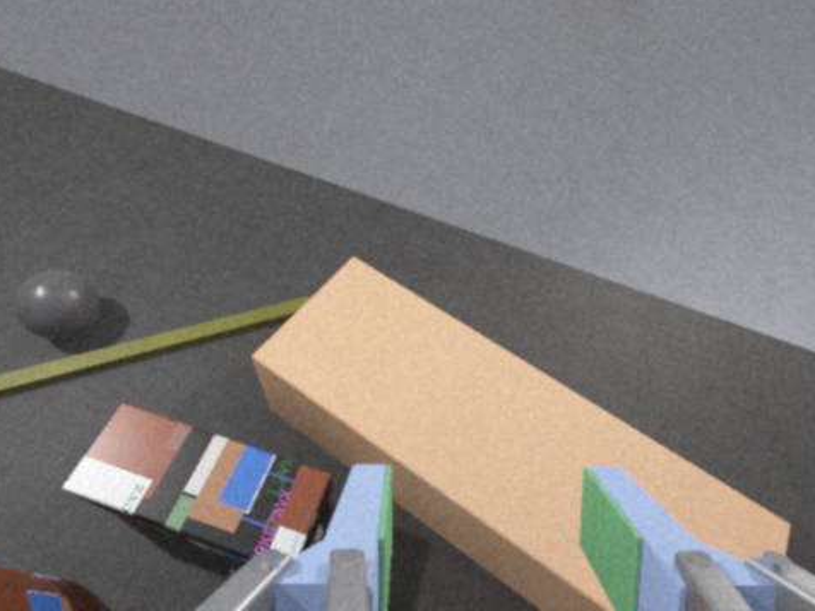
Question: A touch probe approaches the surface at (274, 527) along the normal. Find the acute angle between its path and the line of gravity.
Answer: 0°

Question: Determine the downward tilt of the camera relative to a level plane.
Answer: 56°

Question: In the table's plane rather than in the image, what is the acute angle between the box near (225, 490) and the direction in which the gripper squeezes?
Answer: 17°

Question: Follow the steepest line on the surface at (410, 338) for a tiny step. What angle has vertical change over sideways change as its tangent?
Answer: 0°

